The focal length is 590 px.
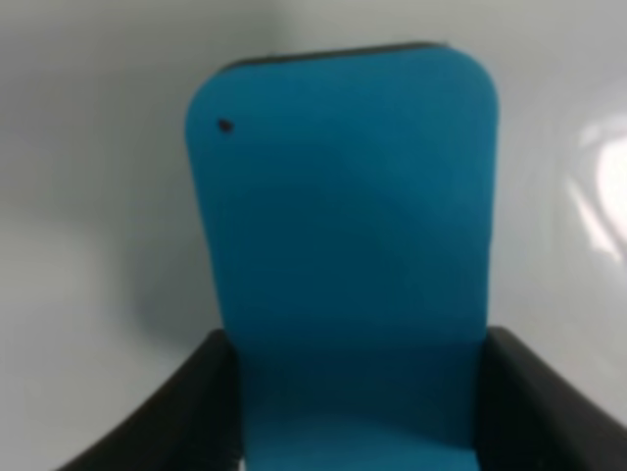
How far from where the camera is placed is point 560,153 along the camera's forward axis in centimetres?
13.8

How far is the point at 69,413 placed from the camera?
158 millimetres

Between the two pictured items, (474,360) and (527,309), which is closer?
(474,360)

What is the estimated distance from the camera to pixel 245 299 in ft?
0.344

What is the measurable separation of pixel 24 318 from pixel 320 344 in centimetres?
8.5

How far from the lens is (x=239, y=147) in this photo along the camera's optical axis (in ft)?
0.311

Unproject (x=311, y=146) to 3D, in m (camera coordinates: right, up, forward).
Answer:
(0.000, 0.014, 0.094)

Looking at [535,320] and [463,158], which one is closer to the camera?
[463,158]

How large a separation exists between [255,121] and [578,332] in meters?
0.104

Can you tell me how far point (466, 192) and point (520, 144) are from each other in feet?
0.160

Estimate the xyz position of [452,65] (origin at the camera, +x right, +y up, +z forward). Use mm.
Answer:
(21, 25, 90)

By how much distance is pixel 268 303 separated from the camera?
4.14 inches

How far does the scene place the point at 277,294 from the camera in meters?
0.104

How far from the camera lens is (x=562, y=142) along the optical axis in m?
0.138

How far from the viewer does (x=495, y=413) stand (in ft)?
0.336

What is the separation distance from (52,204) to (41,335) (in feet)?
0.115

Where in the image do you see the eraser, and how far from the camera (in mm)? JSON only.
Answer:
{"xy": [344, 266], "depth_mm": 102}
